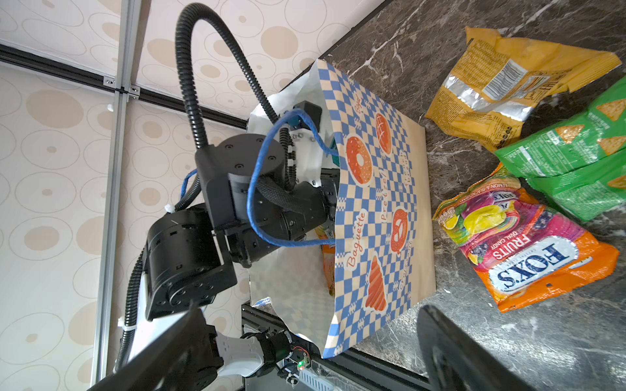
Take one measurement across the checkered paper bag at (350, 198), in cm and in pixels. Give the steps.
Real size ≈ 26.8 cm
Edges: (334, 355), (363, 87)
Size in the image = √((363 − 334)² + (355 − 87)²) = 270 px
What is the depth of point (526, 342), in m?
0.298
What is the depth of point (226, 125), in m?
0.966
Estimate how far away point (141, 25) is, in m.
0.536
